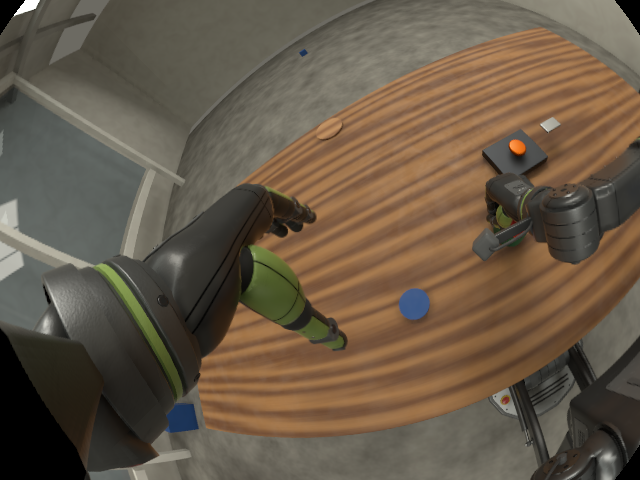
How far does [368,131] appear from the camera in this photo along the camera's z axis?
616 millimetres

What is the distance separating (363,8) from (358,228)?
6.119 m

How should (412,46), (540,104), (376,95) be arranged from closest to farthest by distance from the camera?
(540,104) < (376,95) < (412,46)

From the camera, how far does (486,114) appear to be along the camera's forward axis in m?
0.428

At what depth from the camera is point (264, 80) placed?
3.766m

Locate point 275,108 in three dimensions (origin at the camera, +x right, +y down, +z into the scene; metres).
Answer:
(-0.638, -1.886, 2.874)

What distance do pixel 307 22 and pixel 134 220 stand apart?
6.038m

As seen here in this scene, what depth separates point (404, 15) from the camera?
235.8 cm

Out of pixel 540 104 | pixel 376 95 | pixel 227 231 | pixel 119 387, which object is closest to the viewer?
pixel 119 387

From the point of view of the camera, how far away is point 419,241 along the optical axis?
438mm

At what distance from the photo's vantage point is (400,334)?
0.394 metres

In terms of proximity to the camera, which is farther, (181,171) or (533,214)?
(181,171)

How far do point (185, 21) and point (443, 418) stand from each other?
25.457ft

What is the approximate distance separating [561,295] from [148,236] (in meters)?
4.650

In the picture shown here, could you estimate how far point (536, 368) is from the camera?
0.742 ft

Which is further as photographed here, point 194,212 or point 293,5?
point 293,5

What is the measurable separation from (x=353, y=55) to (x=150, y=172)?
149.40 inches

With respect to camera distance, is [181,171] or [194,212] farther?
[181,171]

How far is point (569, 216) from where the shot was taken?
4.41 inches

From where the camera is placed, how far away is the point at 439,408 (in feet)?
0.977

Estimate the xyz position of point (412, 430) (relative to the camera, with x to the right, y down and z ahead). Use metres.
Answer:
(0.505, 1.041, 0.873)

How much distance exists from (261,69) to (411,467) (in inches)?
265.67

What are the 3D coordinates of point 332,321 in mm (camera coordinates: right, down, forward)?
(9, 56, 150)
